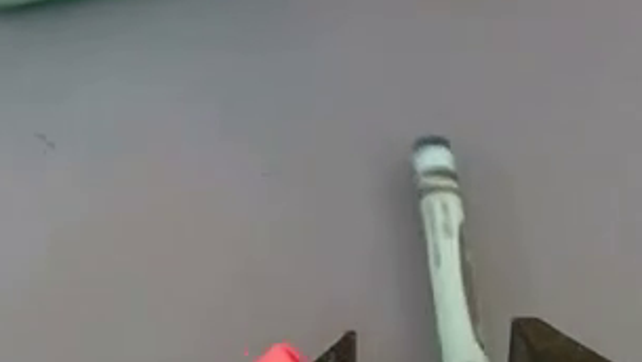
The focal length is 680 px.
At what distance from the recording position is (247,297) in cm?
13.7

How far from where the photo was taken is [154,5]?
19.2cm

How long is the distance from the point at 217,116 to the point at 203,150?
1.0cm

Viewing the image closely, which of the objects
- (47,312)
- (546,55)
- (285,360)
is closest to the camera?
(285,360)

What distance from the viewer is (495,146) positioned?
15.2 centimetres

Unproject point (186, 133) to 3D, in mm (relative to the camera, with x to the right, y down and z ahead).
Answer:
(-32, -11, 164)

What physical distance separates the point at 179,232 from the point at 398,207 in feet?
0.155

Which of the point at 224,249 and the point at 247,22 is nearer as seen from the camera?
the point at 224,249

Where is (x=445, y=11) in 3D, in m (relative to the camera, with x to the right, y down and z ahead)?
(0.032, -0.043, 0.179)

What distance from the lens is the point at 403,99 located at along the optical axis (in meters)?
0.163

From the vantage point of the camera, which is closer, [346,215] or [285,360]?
[285,360]

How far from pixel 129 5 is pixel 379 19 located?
0.227 ft

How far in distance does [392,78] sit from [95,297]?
3.32 inches

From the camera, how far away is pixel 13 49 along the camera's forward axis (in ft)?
0.617

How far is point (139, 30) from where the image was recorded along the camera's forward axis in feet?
0.614

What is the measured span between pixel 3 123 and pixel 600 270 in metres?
0.144

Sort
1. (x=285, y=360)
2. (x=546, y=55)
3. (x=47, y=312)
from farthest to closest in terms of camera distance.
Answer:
(x=546, y=55)
(x=47, y=312)
(x=285, y=360)

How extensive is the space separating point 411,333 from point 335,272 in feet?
0.067

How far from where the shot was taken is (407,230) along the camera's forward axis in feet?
0.466

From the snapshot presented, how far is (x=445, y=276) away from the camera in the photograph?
0.129 m

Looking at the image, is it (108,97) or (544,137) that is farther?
(108,97)

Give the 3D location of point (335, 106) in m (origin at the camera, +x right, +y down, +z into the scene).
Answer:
(0.004, -0.017, 0.164)

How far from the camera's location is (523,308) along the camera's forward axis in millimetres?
129
